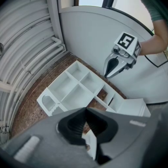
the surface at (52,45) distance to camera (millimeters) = 758
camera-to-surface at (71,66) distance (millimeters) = 817
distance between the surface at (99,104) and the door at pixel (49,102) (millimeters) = 933
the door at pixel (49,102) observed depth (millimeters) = 631
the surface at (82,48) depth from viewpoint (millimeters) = 905
